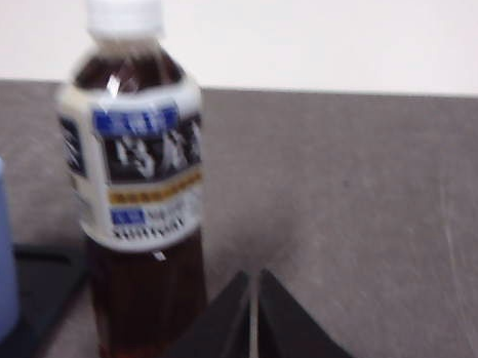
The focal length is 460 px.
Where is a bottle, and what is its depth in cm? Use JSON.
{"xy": [130, 105], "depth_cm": 18.0}
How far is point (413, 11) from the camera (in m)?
0.641
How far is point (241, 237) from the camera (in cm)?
37.9
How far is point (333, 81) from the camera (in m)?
0.693
